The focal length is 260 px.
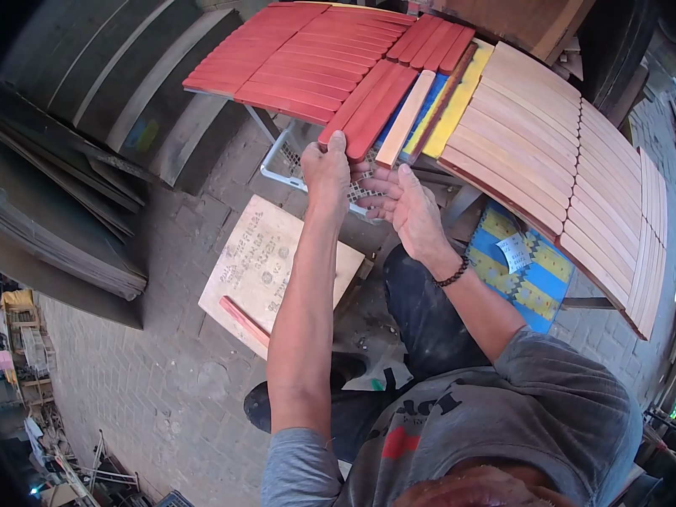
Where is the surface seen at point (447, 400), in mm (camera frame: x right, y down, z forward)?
(137, 188, 270)

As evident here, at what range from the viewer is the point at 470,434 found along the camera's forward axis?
0.184 metres

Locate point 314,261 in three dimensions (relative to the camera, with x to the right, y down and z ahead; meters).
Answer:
(-0.027, 0.009, 0.301)

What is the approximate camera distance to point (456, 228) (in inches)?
27.68

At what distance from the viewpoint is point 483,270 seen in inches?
25.78

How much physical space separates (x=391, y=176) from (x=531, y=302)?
614 mm

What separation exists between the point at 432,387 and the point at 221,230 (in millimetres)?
974

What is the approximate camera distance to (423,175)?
789mm

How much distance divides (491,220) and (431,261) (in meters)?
0.447

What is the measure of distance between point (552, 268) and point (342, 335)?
75.5cm

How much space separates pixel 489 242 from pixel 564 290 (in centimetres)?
32.7

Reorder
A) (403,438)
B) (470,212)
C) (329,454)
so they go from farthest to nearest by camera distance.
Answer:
(470,212), (403,438), (329,454)

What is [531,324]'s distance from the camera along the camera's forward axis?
614 mm

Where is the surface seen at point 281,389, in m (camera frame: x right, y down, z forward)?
(-0.068, 0.158, 0.268)

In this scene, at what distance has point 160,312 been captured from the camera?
105.5 cm

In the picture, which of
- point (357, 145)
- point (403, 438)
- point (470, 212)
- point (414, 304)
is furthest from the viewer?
point (470, 212)

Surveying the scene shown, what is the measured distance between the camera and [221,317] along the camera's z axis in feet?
1.973

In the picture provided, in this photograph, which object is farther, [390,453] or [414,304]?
[414,304]

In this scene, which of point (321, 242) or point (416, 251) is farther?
point (416, 251)

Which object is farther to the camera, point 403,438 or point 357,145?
point 357,145

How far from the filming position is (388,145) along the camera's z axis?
34.5 centimetres

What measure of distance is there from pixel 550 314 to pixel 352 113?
2.598 feet

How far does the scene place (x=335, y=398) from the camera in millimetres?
501
